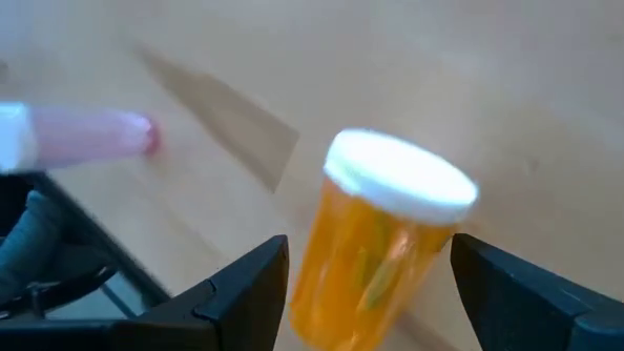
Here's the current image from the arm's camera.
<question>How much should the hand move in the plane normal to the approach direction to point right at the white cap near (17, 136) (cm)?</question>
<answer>Left 13.9 centimeters and up 2.9 centimeters.</answer>
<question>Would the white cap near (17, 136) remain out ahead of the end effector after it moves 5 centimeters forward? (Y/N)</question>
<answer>N.</answer>
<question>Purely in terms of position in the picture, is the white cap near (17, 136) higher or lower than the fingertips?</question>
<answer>Higher.</answer>
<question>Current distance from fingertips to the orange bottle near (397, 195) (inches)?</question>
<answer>0.9 inches.</answer>
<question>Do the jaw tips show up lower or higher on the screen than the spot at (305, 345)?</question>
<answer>Higher.</answer>
